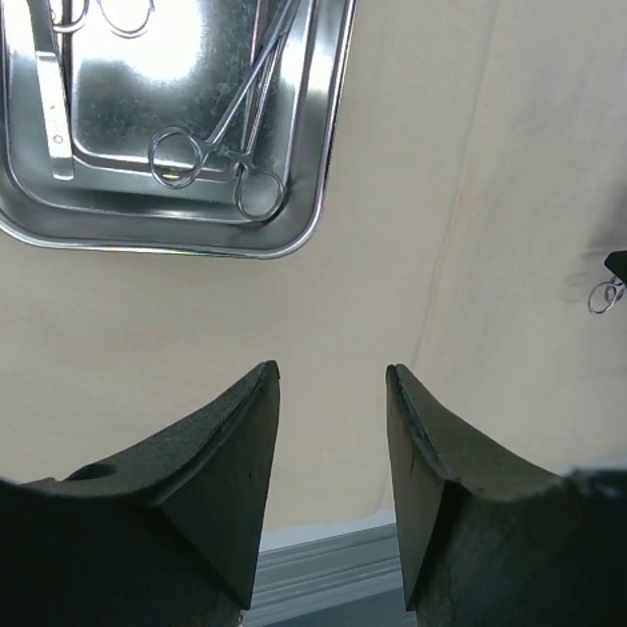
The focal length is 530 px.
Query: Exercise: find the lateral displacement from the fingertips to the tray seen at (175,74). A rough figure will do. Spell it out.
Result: left: nine centimetres
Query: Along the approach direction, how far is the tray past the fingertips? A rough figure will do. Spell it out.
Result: eighteen centimetres
